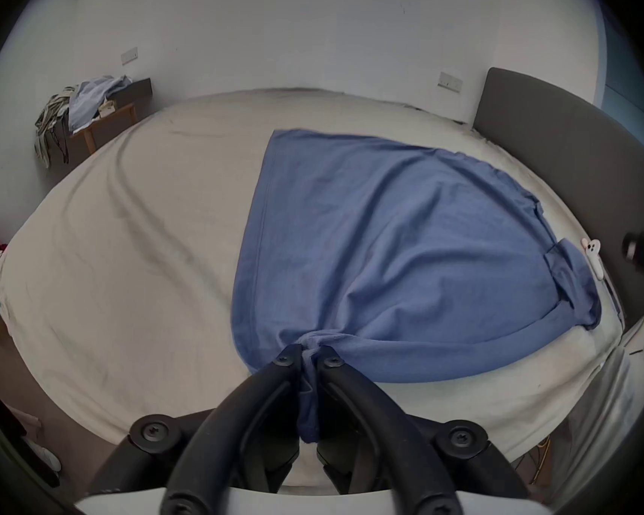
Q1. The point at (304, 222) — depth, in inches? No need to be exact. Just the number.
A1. 9

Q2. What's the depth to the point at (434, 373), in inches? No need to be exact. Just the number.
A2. 6

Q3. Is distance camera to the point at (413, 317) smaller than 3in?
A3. no

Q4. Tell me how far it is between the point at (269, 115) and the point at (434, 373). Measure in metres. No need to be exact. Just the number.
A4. 0.70

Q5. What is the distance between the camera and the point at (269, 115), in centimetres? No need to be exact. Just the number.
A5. 54

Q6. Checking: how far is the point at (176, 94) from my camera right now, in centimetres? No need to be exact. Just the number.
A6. 92

